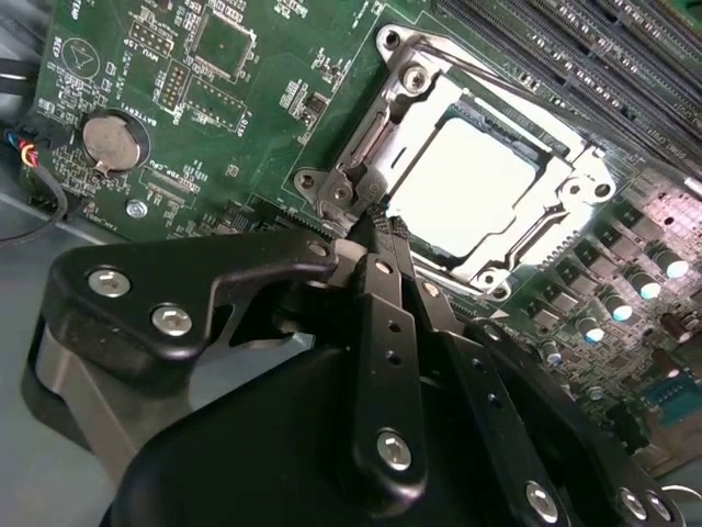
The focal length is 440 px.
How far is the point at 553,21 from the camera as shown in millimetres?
130

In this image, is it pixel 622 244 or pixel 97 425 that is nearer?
pixel 97 425

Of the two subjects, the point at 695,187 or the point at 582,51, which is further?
the point at 695,187

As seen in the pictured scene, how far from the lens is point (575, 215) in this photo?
165mm

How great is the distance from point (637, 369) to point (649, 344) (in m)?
0.016

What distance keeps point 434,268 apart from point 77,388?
0.135 metres

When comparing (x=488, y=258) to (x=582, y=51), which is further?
(x=488, y=258)

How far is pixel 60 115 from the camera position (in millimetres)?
154

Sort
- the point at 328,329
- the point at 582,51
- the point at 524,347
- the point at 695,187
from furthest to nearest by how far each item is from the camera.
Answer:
the point at 524,347 > the point at 695,187 > the point at 582,51 > the point at 328,329

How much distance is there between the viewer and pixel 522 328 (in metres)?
0.197

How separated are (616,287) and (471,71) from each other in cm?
11.2

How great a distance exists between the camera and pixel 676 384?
20.5 centimetres

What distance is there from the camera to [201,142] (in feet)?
0.516

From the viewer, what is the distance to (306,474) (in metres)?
0.061

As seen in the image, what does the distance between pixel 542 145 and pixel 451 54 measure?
0.043m

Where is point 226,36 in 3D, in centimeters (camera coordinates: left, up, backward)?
(3.9, 7.2, -13.8)

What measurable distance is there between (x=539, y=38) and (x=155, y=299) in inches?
5.21

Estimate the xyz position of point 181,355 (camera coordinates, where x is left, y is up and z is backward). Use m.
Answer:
(0.026, -0.014, -0.066)

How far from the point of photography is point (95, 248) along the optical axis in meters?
0.075

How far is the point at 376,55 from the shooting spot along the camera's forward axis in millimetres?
139

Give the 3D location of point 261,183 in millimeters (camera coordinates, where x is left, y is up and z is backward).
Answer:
(33, 29, -165)

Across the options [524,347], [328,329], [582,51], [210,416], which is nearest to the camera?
[210,416]

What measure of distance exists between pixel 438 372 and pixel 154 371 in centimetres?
5.7
